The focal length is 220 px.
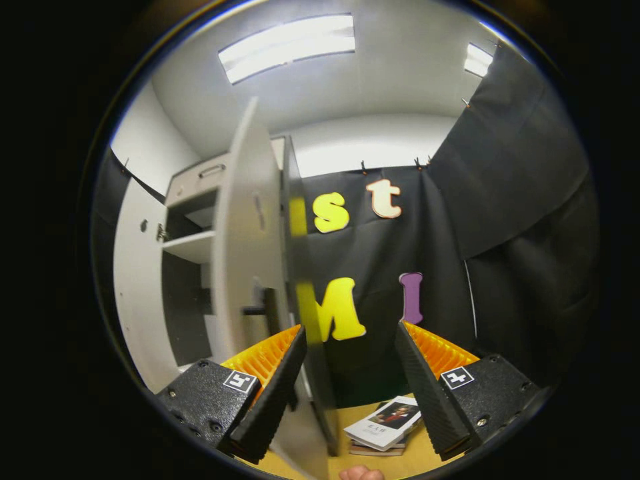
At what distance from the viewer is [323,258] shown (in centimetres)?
98.3

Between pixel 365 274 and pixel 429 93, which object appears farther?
pixel 429 93

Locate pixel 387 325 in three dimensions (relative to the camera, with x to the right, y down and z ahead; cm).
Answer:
(30.5, 45.0, 86.8)

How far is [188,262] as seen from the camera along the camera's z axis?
2.472 ft

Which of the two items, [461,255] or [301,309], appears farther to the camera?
[461,255]

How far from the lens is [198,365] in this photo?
0.070 metres

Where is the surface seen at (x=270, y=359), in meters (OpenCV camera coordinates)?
(-0.030, 0.075, 0.098)

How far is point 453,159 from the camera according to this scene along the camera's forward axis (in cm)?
101.4

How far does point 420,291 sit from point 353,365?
0.546 meters

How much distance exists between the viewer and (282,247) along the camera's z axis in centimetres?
41.1

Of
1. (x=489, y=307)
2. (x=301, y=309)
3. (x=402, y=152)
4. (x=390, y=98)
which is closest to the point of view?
(x=301, y=309)

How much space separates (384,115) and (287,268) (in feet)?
8.565

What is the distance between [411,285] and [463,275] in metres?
0.389

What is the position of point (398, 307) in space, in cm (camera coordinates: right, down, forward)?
(36.7, 36.8, 90.6)

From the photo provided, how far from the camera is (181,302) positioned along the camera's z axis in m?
0.646

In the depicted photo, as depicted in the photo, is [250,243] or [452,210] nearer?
[250,243]

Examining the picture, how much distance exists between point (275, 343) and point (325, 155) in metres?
1.416

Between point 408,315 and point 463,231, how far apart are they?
0.642 metres

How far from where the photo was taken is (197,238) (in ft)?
1.716

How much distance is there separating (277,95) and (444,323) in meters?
2.794

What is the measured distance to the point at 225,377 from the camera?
66 millimetres

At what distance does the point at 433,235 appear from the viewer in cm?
109.2

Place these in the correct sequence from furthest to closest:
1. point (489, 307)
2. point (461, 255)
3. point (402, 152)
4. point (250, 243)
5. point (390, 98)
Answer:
point (390, 98), point (402, 152), point (461, 255), point (489, 307), point (250, 243)
